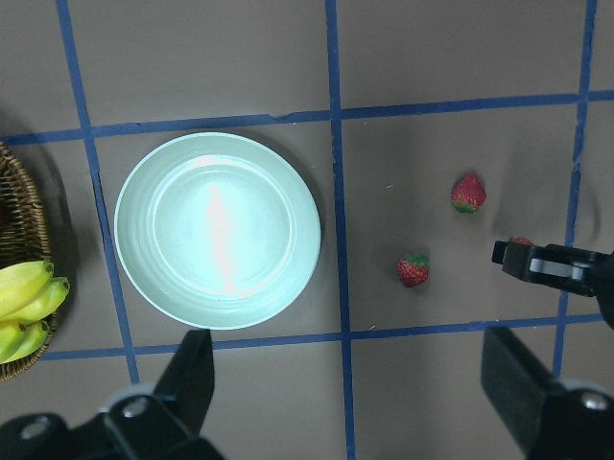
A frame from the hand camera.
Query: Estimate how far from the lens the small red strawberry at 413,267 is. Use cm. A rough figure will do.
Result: 45
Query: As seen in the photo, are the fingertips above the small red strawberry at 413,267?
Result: no
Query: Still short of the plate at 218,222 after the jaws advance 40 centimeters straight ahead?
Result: no
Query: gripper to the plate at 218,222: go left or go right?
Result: left
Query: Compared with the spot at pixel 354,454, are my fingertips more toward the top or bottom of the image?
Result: top
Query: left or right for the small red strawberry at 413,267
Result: right
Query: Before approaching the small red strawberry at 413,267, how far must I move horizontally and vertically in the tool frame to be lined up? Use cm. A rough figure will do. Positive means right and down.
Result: 8, 6
